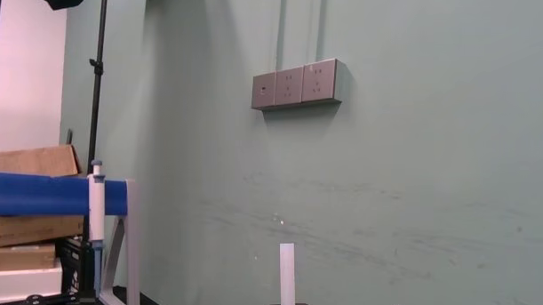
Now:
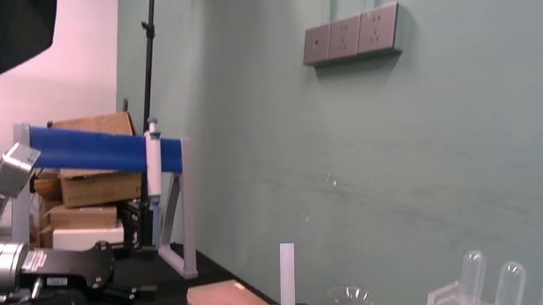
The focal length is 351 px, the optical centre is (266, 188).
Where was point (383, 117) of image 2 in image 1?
[325, 162]
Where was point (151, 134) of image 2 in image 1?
[95, 177]
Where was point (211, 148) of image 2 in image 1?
[159, 184]
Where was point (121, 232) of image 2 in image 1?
[59, 272]
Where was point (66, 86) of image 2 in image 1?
[3, 115]
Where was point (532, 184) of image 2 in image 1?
[455, 227]
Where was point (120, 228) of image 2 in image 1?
[58, 268]
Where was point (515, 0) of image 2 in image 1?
[433, 66]
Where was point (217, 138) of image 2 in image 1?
[166, 175]
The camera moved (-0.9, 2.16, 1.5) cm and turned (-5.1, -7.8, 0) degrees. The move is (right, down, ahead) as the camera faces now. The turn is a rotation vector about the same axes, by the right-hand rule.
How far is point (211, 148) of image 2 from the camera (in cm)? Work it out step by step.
In image 1: (159, 184)
Lens distortion: small
Corrected for the turn = (159, 184) rotated by (5.1, 7.8, 0) degrees = (209, 153)
Shift in y = 153 − 148 = 5 px, too small to triangulate
Estimated depth ≈ 139.6 cm
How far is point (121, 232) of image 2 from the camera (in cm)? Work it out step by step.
In image 1: (59, 272)
Lens distortion: small
Corrected for the turn = (59, 272) rotated by (5.1, 7.8, 0) degrees = (122, 235)
Shift in y = 235 − 232 = 3 px, too small to triangulate
Estimated depth ≈ 176.4 cm
